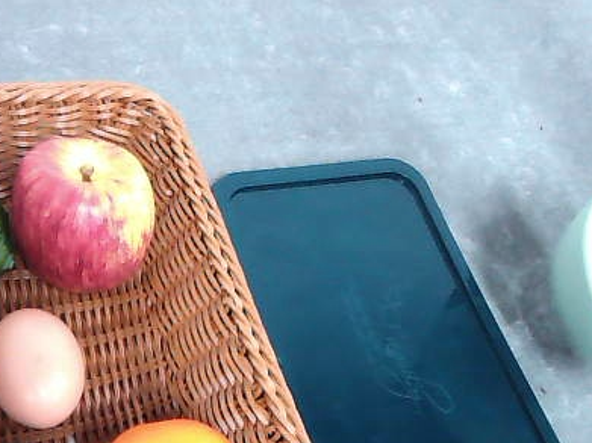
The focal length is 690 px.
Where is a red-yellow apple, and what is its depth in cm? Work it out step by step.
Location: (82, 213)
Edge pixels: (82, 138), (82, 289)
Span in the image = 289 - 138 = 151 px
Actual span ≈ 7.5 cm
Depth = focal length * actual span / span in the image = 690 * 7.5 / 151 = 34.3 cm
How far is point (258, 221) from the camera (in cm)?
43.7
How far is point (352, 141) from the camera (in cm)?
49.7
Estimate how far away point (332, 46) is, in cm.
54.3
